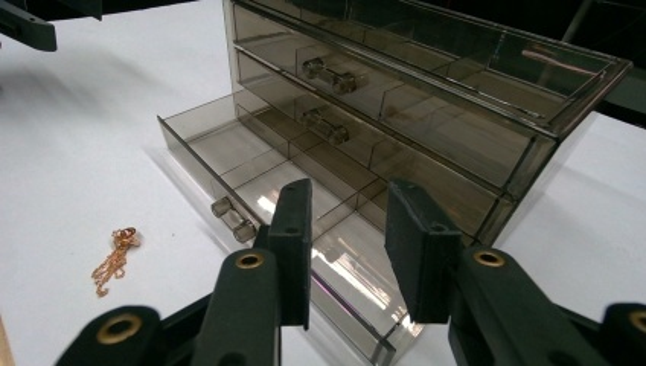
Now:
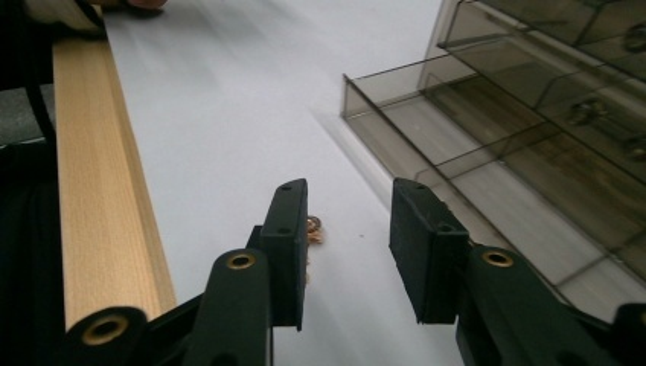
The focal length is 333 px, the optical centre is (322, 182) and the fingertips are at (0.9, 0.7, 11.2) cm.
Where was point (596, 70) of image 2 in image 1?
[316, 94]
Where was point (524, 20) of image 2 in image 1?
[276, 64]
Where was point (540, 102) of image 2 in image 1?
[295, 116]
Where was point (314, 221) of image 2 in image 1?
[130, 231]
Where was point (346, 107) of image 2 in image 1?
[169, 141]
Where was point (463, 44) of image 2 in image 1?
[251, 82]
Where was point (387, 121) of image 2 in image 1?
[191, 150]
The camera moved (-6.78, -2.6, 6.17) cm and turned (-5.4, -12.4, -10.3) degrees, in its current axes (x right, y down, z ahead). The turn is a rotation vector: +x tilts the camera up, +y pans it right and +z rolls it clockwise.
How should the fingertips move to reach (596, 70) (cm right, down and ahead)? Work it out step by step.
In image 1: (316, 94)
Lens distortion: small
Without the rotation = (316, 94) rotated by (5.4, 12.4, 10.3) degrees = (409, 64)
Shift in x = 409 - 596 = -187 px
Pixels from centre = 409 - 322 = 87 px
Depth = (focal length × move right - pixels from centre × move ahead) / shift = (333 × (-6.78) - 87 × 6.17) / (-187) = (-2257.74 - 536.79) / (-187) = -2794.53 / (-187) = 14.9 cm
Right of the camera ≈ 12.4 cm
Down from the camera ≈ -5.1 cm
Offset = (right, down, depth) - fingertips = (12.4, -5.1, 14.9) - (0.9, 0.7, 11.2) = (11.5, -5.8, 3.7) cm
If I closed now, would that point be between the fingertips? no
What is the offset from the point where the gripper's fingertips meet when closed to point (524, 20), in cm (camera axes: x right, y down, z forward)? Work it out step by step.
In image 1: (276, 64)
Lens distortion: small
Without the rotation = (276, 64) rotated by (5.4, 12.4, 10.3) degrees = (373, 27)
Shift in x = 373 - 524 = -151 px
Pixels from centre = 373 - 322 = 51 px
Depth = (focal length × move right - pixels from centre × move ahead) / shift = (333 × (-6.78) - 51 × 6.17) / (-151) = (-2257.74 - 314.67) / (-151) = -2572.41 / (-151) = 17.0 cm
Right of the camera = (x - centre x) × depth / focal length = (524 - 322) × 17.0 / 333 = 10.3 cm
Down from the camera = (y - centre y) × depth / focal length = (20 - 182) × 17.0 / 333 = -8.3 cm
Offset = (right, down, depth) - fingertips = (10.3, -8.3, 17.0) - (0.9, 0.7, 11.2) = (9.4, -9.0, 5.8) cm
If I closed now, would that point be between the fingertips? no
